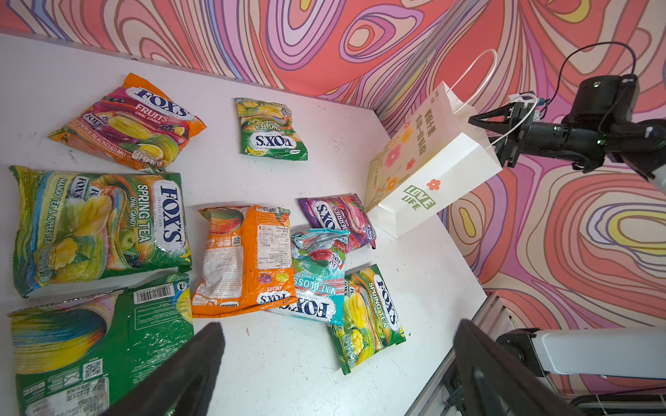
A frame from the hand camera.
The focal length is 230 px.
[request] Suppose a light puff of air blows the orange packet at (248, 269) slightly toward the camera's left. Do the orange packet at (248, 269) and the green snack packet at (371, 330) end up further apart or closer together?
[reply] further apart
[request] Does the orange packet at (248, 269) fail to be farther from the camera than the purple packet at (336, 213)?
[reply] yes
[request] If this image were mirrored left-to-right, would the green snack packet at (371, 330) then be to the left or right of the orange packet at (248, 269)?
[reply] left
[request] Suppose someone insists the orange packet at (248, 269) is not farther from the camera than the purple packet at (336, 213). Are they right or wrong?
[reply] right
